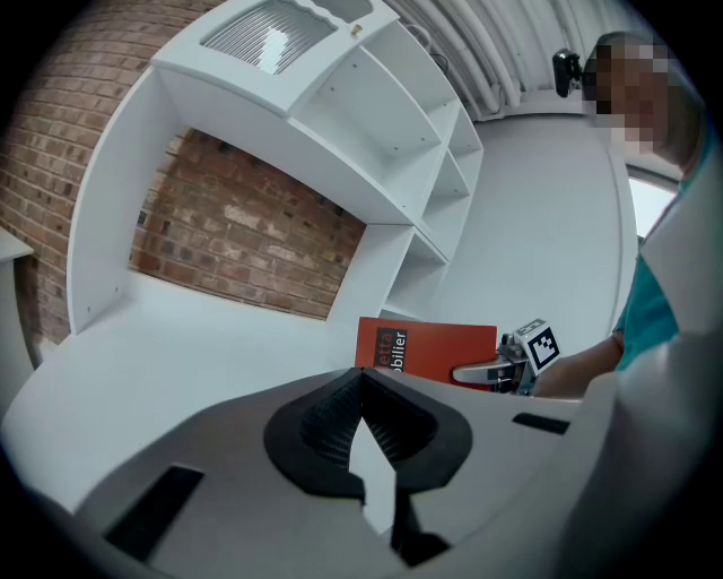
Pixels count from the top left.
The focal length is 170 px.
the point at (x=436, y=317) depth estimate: 95.7 cm
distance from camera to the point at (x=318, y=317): 74.1 cm
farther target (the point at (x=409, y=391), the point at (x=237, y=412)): the point at (x=409, y=391)
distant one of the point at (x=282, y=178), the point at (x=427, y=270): the point at (x=427, y=270)
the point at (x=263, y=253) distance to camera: 53.8 cm
